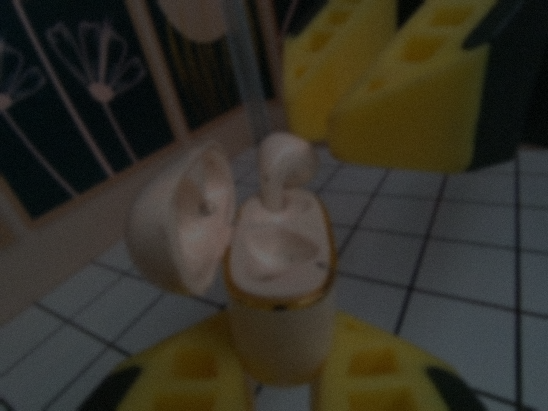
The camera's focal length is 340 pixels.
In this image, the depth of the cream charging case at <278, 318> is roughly 6 cm.
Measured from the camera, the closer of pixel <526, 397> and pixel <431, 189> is pixel <526, 397>.
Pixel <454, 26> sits 8 cm from the camera.
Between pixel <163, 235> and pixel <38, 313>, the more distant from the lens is pixel <38, 313>.
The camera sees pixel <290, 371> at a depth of 6 cm.
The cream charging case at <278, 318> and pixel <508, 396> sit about 31 cm from each other.
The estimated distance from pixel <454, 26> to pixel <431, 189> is 51 cm.
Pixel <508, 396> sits 27 cm from the camera.
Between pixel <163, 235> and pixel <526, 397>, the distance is 33 cm.
